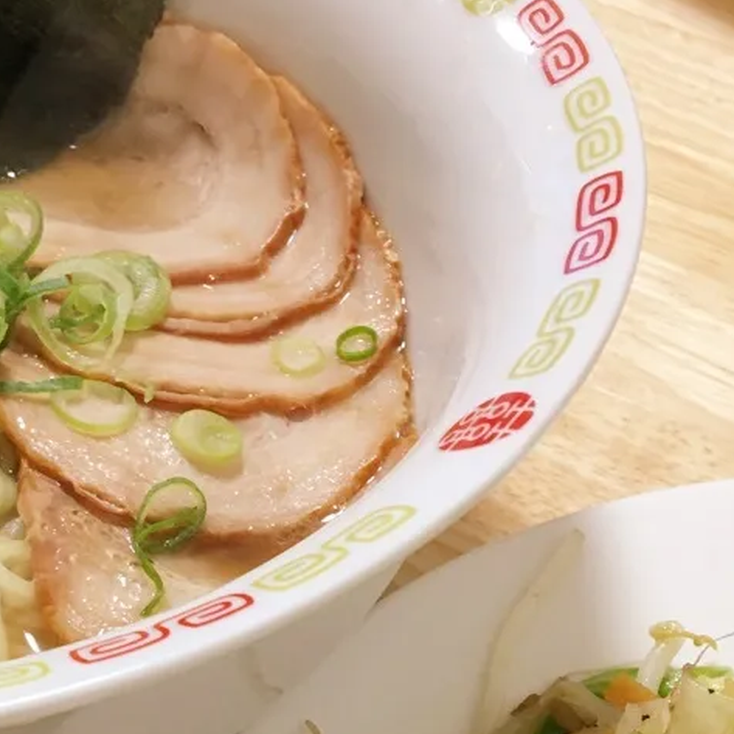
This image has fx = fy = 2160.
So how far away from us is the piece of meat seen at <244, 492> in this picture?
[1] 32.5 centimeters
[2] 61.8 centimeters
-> [1]
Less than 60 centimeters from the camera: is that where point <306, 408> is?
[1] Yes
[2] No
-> [1]
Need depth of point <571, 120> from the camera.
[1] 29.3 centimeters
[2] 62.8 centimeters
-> [1]
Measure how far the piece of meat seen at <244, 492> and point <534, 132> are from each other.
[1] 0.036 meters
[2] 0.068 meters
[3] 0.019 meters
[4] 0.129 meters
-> [2]
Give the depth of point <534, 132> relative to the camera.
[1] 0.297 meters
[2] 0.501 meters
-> [1]
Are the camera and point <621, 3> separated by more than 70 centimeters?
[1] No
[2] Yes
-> [1]
